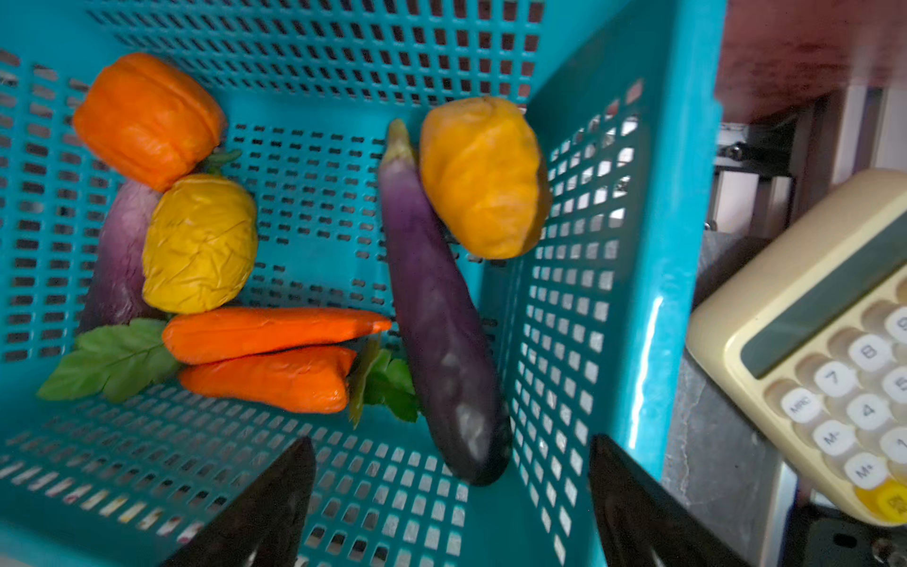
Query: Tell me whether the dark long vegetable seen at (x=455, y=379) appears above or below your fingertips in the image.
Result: above
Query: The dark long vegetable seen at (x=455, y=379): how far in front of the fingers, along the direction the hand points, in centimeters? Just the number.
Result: 6.0
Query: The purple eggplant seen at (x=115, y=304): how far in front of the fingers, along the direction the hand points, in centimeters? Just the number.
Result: 11.5
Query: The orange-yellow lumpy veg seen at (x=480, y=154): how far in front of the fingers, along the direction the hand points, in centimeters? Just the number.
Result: 10.0
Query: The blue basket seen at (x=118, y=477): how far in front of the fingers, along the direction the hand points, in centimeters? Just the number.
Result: 4.0
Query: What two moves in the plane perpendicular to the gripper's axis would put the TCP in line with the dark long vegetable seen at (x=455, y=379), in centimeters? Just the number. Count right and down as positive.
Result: 0.5, 2.9
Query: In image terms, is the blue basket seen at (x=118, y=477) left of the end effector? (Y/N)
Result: Y
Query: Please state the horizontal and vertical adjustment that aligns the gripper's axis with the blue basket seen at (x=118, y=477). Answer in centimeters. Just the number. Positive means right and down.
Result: -16.5, 7.0
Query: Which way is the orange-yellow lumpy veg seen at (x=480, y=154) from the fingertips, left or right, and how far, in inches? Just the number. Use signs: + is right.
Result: 0.7
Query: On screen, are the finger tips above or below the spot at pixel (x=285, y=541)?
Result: above
